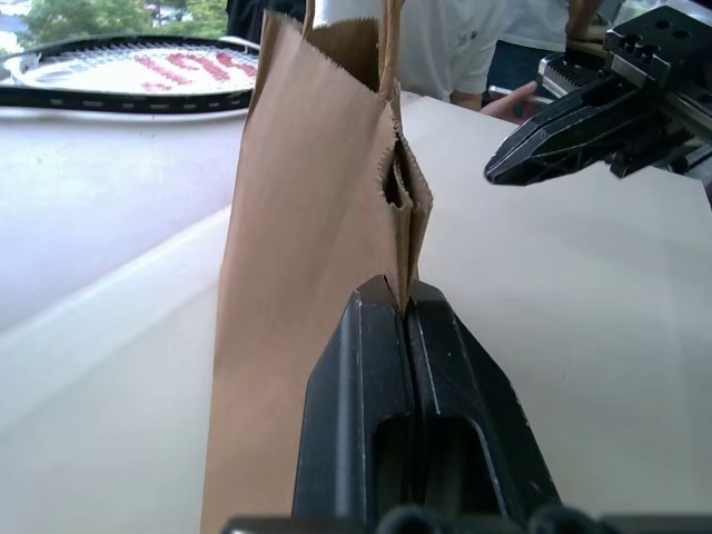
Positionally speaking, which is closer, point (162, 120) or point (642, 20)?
point (642, 20)

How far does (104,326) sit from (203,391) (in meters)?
0.070

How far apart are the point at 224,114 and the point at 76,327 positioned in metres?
0.297

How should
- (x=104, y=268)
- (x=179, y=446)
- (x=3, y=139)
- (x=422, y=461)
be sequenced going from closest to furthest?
1. (x=422, y=461)
2. (x=179, y=446)
3. (x=104, y=268)
4. (x=3, y=139)

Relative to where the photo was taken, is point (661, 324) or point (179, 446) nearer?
point (179, 446)

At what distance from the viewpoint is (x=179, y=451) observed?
180 millimetres

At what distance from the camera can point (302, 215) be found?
13.5 cm

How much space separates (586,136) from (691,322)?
0.681 feet

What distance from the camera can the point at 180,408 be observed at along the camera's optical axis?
196mm

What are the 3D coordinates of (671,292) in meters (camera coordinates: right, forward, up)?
(0.241, 0.334, -0.019)

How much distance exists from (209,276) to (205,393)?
8.7 centimetres

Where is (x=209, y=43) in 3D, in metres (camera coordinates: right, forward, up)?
(-0.203, 0.597, 0.307)

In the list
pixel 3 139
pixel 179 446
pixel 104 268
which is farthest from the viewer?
pixel 3 139

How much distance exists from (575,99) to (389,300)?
0.545 feet

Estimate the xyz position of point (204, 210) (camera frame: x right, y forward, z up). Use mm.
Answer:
(-115, 328, 43)

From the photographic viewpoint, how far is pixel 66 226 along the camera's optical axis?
11.51 inches

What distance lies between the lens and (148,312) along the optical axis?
240mm

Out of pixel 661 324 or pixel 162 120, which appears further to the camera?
pixel 162 120

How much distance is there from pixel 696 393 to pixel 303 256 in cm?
25.1

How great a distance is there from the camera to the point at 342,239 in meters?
0.107

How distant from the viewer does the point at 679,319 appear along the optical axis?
0.305 m

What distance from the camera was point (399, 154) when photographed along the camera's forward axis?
8.8 centimetres

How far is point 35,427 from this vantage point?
179 mm
